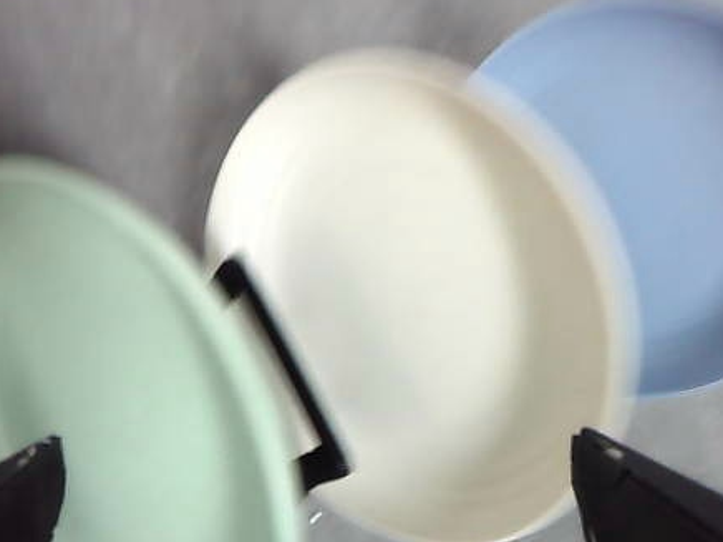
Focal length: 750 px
(1) I need to know if pixel x=52, y=216 is closer than 13 cm to the camera. True or false?
Solution: False
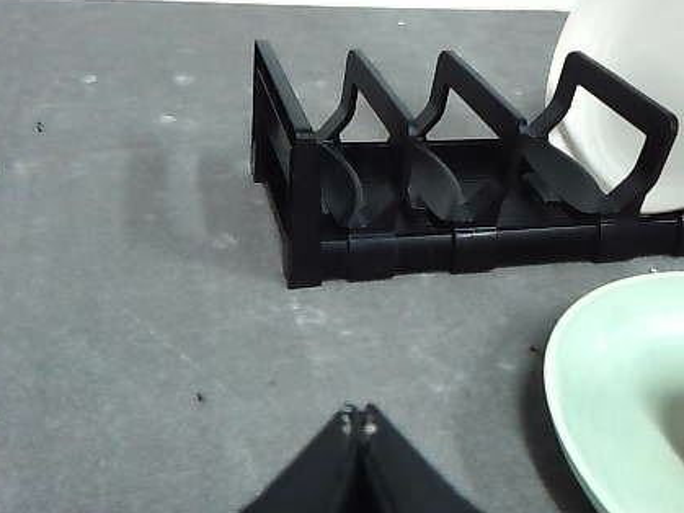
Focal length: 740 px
(2) I need to know if pixel x=332, y=36 is closer than 130 cm to the camera. True or false?
Solution: True
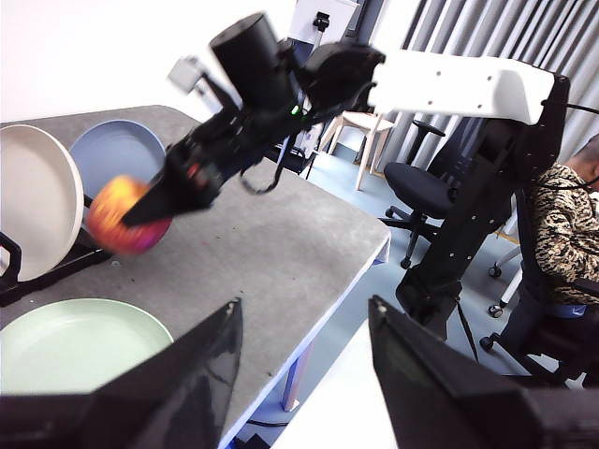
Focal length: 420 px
(3) I need to know if pixel x=551, y=289 is closer than 60 cm to the camera. True or false?
Solution: False
